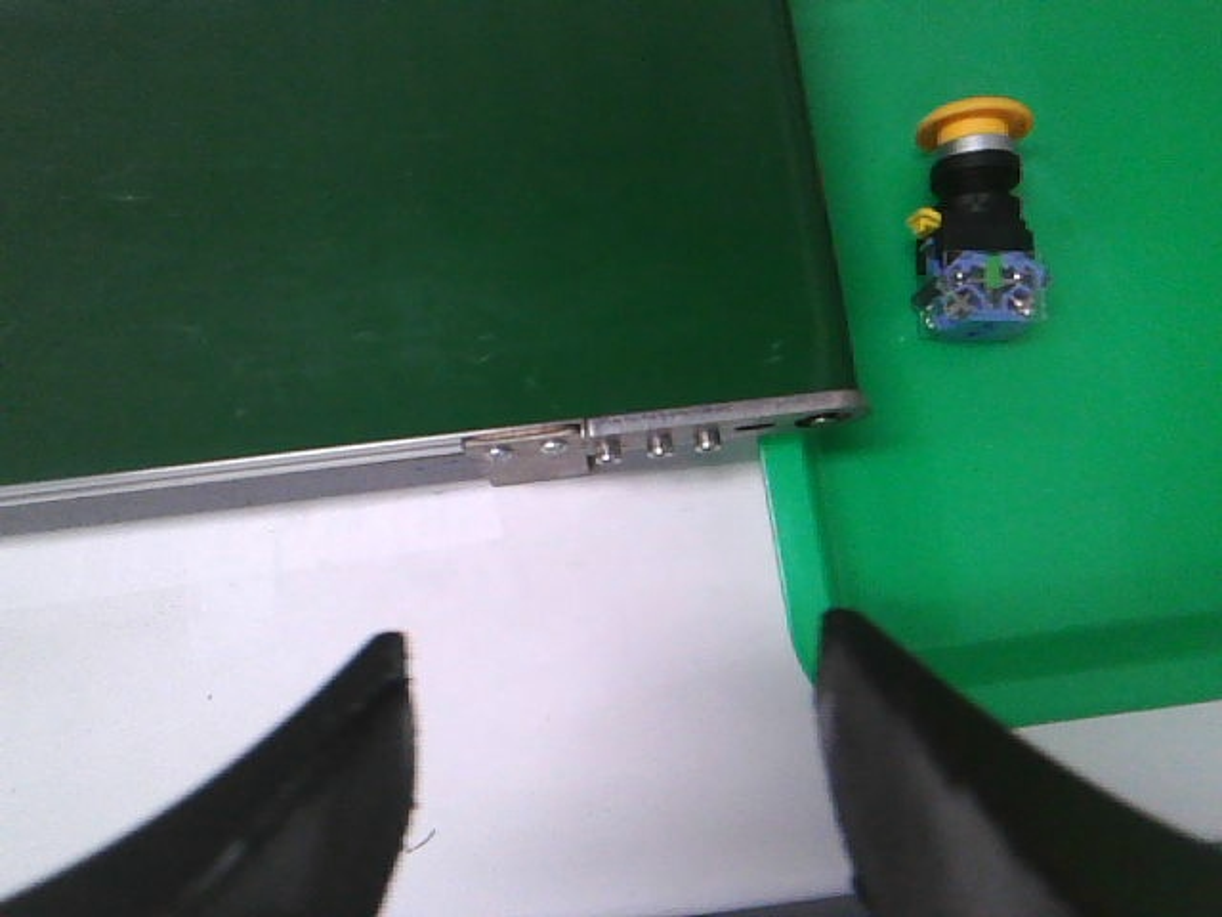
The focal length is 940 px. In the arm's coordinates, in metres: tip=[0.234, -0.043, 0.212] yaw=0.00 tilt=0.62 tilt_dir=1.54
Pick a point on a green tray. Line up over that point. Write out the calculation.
Green tray: pixel (1070, 497)
Going straight down, the gripper lands at: (616, 694)
Error right in the picture ≈ 0.160 m
Error up in the picture ≈ 0.063 m
Picture right, in the arm's axes = (cos(yaw), sin(yaw)) = (cos(0.00), sin(0.00)) = (1.000, 0.000)
Picture up, in the arm's axes = (-sin(yaw), cos(yaw)) = (0.000, 1.000)
Move = error right · picture right + error up · picture up = 0.160 · (1.000, 0.000) + 0.063 · (0.000, 1.000) = (0.160, 0.063) m
Target = tip + move = (0.234, -0.043) + (0.160, 0.063) = (0.394, 0.020) m
Distance to move = √(0.160² + 0.063²) = 0.172 m
Lined up to begin with (within 0.02 m)? 0.172 ≥ 0.02, so no
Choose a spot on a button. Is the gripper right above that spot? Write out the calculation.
Button: pixel (978, 228)
Going straight down, the gripper lands at: (616, 694)
Error right in the picture ≈ 0.126 m
Error up in the picture ≈ 0.150 m
Picture right, in the arm's axes = (cos(yaw), sin(yaw)) = (cos(0.00), sin(0.00)) = (1.000, 0.000)
Picture up, in the arm's axes = (-sin(yaw), cos(yaw)) = (0.000, 1.000)
Move = error right · picture right + error up · picture up = 0.126 · (1.000, 0.000) + 0.150 · (0.000, 1.000) = (0.126, 0.150) m
Target = tip + move = (0.234, -0.043) + (0.126, 0.150) = (0.360, 0.107) m
Distance to move = √(0.126² + 0.150²) = 0.196 m
Lined up (within 0.02 m)? 0.196 ≥ 0.02, so no
